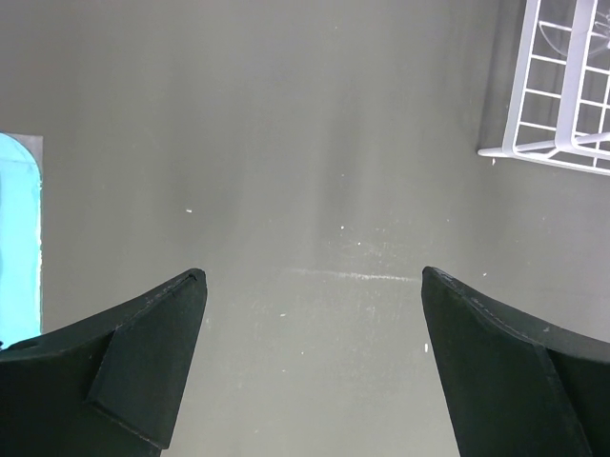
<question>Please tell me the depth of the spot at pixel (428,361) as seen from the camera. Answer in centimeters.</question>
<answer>35.6 cm</answer>
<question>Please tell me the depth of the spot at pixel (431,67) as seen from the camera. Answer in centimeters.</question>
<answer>32.6 cm</answer>
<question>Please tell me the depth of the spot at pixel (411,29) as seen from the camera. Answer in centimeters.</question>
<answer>31.9 cm</answer>
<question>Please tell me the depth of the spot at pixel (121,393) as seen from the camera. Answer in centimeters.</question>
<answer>8.5 cm</answer>
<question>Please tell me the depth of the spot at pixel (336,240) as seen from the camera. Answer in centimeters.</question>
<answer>32.9 cm</answer>
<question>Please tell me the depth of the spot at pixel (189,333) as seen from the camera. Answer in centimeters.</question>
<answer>13.0 cm</answer>
